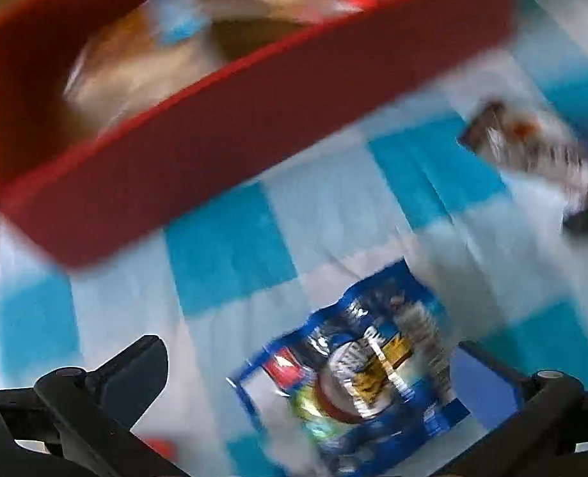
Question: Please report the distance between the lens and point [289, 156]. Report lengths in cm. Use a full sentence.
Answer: Point [289, 156] sits 23.5 cm from the camera.

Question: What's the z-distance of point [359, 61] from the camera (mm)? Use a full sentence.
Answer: Point [359, 61] appears at a camera distance of 203 mm.

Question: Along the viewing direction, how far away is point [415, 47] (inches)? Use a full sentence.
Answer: The distance between the lens and point [415, 47] is 8.4 in.

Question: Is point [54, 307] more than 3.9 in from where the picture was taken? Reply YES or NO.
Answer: YES

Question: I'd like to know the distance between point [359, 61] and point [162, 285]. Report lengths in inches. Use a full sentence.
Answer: Taking depth into account, point [359, 61] and point [162, 285] are 5.4 in apart.

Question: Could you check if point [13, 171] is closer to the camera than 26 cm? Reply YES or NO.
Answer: YES

